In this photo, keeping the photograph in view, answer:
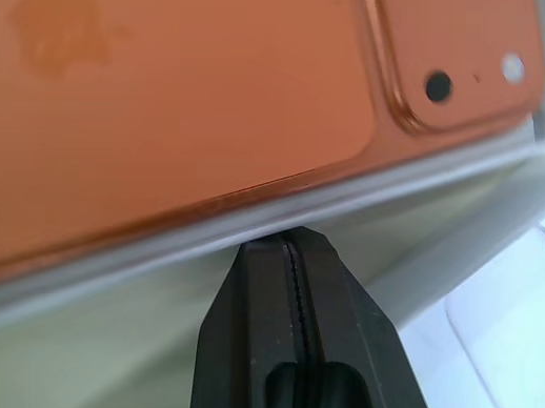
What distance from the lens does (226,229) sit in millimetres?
78

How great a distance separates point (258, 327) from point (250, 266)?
0.012 m

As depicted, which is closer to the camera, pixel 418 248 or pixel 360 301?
pixel 360 301

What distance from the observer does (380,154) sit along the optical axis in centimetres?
8.9

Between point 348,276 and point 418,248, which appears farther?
point 418,248

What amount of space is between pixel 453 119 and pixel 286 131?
0.134 ft

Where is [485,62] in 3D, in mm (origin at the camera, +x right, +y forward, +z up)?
(47, 94, 31)

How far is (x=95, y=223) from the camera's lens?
70 millimetres

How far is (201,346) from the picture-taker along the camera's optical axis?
0.065 meters

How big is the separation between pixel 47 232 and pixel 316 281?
0.046 meters

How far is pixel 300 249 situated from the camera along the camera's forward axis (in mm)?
75

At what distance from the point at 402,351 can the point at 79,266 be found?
0.182ft

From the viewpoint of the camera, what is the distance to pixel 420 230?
0.110 meters

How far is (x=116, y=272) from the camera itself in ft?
0.244

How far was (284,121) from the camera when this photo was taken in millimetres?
78

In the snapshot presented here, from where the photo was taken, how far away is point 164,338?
9.3cm

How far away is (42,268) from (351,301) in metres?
0.053

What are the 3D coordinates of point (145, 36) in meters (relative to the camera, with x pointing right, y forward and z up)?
(-0.022, 0.070, 0.029)

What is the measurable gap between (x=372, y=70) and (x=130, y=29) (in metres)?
0.046

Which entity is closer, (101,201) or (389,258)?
(101,201)

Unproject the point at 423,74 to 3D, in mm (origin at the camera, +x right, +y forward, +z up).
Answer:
(31, 89, 27)
